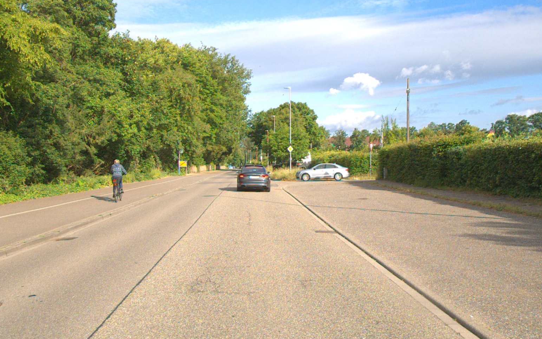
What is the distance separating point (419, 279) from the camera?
7924mm

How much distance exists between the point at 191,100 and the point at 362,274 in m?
64.4

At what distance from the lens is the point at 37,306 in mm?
6528

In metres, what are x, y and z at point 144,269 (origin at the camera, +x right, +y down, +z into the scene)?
(-1.95, 1.46, 8.70)

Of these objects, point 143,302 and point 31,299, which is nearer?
point 143,302

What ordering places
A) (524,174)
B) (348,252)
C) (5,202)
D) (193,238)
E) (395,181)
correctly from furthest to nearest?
(395,181) → (5,202) → (524,174) → (193,238) → (348,252)

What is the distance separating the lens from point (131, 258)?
9810 millimetres

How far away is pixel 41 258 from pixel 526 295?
8.18 metres

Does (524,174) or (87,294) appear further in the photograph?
(524,174)

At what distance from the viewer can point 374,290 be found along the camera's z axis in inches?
287

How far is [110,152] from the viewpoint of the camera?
39.1 m

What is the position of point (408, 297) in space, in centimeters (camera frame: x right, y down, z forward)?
(168, 150, 697)

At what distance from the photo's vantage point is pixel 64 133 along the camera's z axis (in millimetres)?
29285

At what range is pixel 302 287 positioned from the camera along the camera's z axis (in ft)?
24.1

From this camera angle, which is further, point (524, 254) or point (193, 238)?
point (193, 238)

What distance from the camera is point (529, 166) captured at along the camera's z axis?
18620 millimetres

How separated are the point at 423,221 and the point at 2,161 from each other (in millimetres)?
15697

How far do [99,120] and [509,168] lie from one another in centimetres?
2548

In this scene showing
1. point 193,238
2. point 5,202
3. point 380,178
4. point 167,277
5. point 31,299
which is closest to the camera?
point 31,299

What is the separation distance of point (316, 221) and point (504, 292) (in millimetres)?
9487

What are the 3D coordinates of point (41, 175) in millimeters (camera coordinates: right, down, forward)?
(-12046, 330, 29675)

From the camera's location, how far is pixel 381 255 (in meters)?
10.0

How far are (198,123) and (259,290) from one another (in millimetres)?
70581
